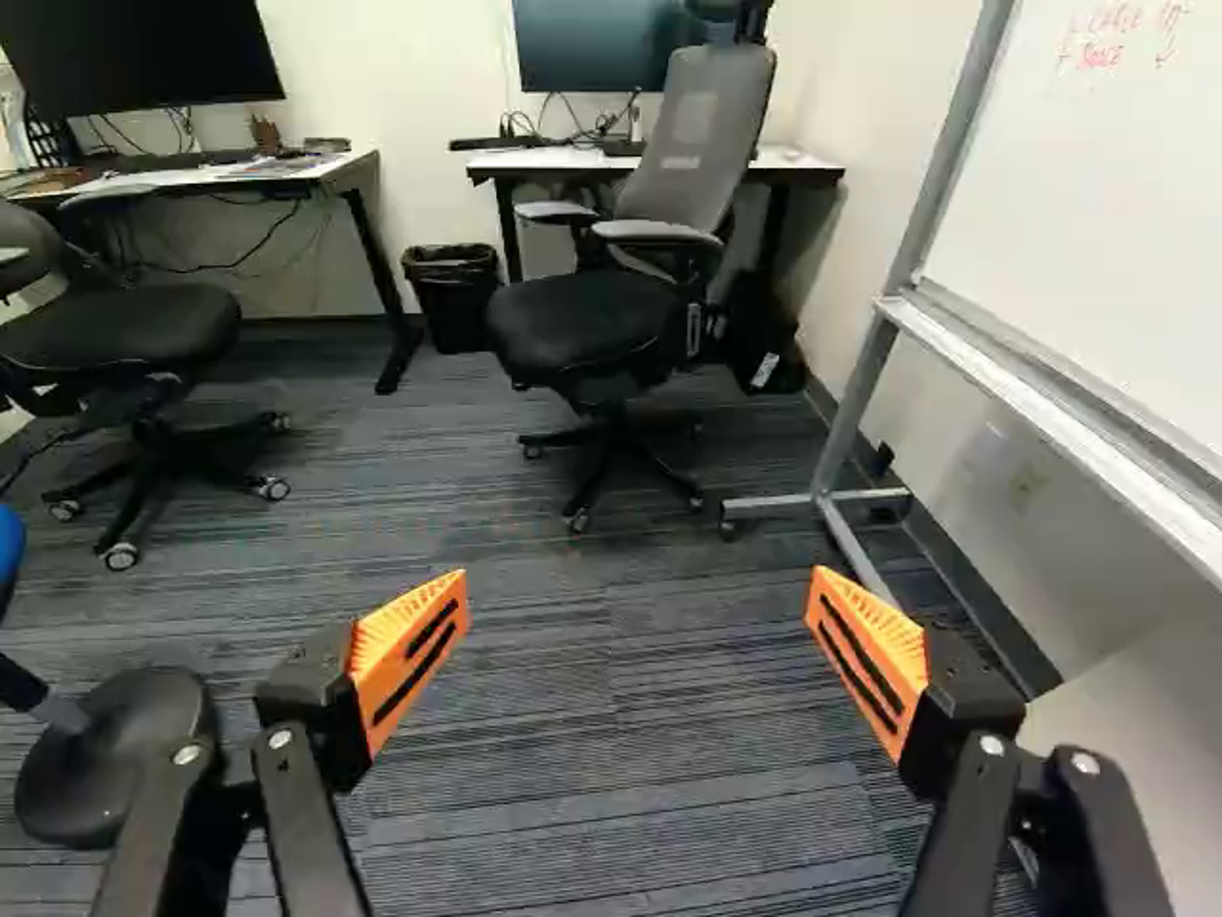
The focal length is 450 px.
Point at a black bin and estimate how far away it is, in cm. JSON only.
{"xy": [455, 277], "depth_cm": 188.4}
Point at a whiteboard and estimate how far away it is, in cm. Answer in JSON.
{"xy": [1079, 234], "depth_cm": 55.4}
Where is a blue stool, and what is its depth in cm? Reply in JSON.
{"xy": [134, 702], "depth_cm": 82.5}
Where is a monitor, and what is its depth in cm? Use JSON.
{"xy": [210, 67], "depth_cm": 137.6}
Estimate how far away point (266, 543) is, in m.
1.24
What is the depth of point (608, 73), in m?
1.47
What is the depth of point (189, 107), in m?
1.52
